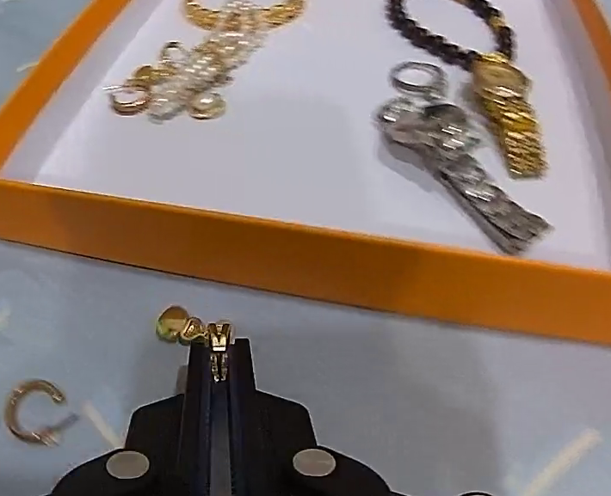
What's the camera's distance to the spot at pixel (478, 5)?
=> Maybe 22.5 centimetres.
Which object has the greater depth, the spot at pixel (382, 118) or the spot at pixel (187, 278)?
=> The spot at pixel (382, 118), it's more distant.
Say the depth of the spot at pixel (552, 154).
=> The camera is 17.4 centimetres from the spot at pixel (552, 154).
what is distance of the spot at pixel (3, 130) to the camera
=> 15.0 centimetres.
